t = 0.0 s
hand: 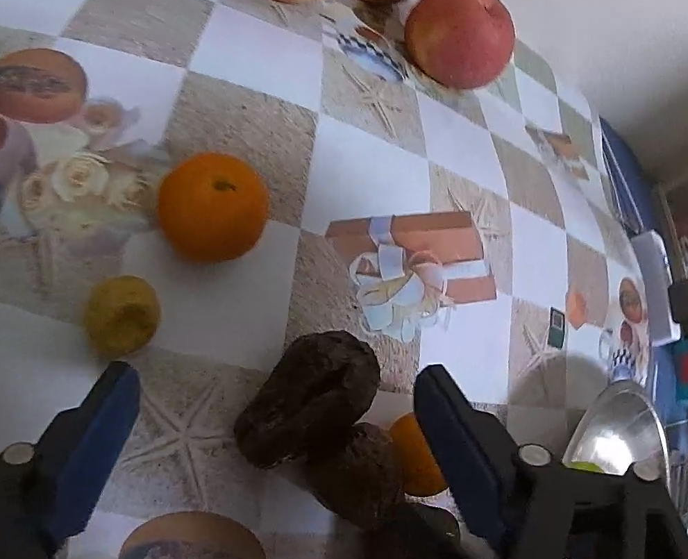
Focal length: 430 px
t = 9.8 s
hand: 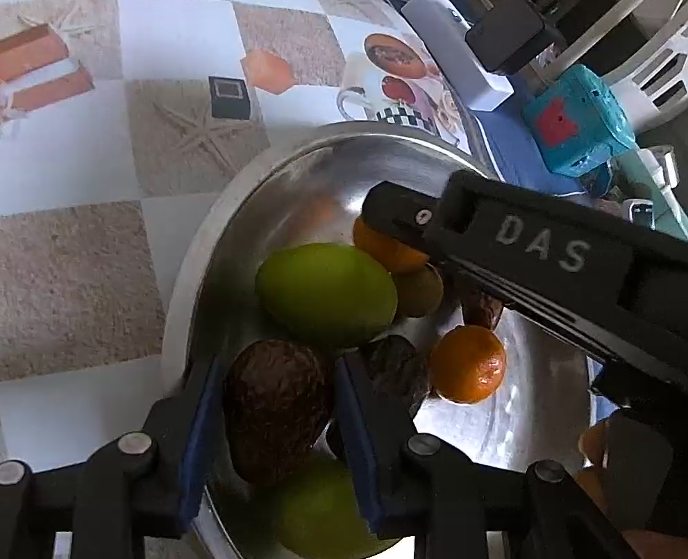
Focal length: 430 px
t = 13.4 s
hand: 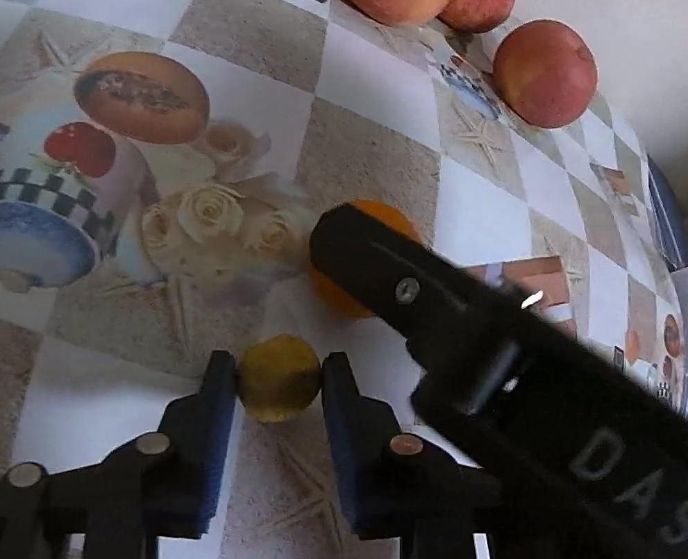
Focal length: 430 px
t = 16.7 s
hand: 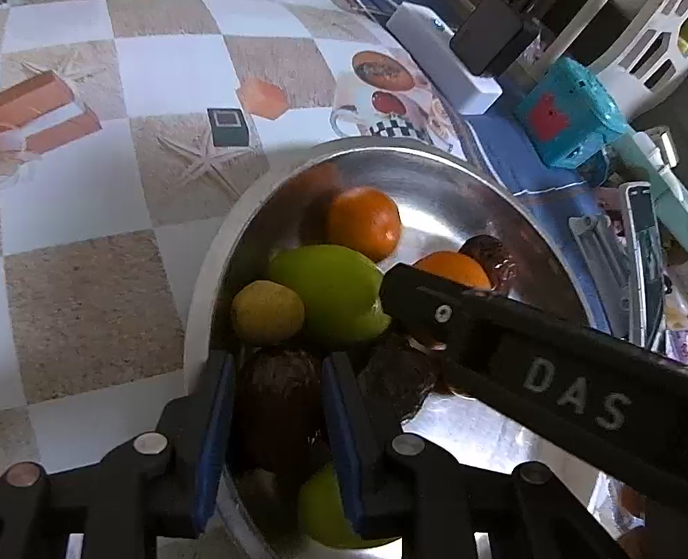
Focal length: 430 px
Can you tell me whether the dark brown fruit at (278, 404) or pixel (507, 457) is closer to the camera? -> The dark brown fruit at (278, 404)
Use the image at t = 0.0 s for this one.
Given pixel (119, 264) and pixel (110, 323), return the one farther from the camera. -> Pixel (119, 264)
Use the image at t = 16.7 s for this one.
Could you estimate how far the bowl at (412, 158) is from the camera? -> 0.217 m
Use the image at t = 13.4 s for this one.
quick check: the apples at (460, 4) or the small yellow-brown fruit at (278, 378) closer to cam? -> The small yellow-brown fruit
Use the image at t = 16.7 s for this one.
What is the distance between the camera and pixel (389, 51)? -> 0.292 m
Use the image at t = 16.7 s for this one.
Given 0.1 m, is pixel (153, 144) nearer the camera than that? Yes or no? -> No
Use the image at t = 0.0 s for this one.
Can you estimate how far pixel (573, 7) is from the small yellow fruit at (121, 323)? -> 0.496 m
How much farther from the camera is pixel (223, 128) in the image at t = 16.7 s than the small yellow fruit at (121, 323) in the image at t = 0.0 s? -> 0.085 m
